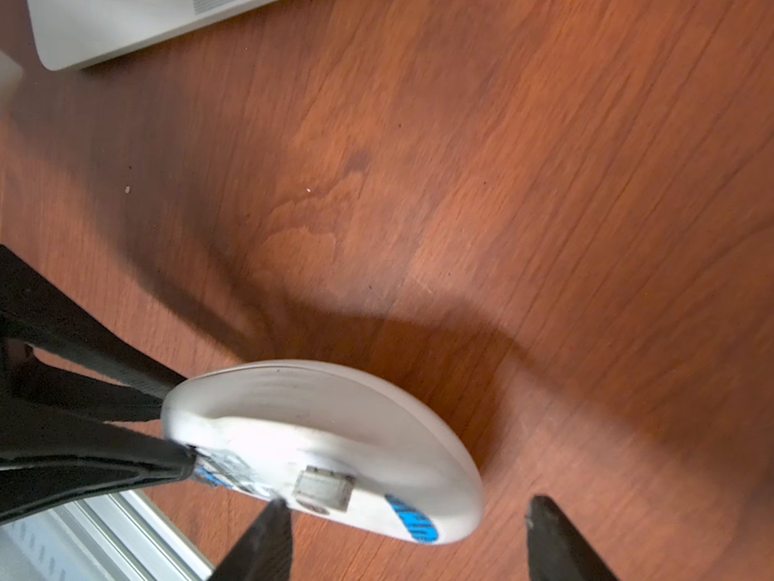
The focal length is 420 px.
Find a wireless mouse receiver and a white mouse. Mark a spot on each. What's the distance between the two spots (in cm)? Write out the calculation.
Wireless mouse receiver: pixel (322, 489), depth ≈ 12.0 cm
White mouse: pixel (303, 411), depth ≈ 12.2 cm
Difference in the image plane ≈ 2.1 cm
Depth difference = 12.2 - 12.0 = 0.2 cm
Straight-line distance = √(difference in the image plane² + depth difference²) = √(2.1² + 0.2²) = 2.1 cm
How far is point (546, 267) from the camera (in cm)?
12.5
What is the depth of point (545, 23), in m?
0.114
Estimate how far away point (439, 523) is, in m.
0.123
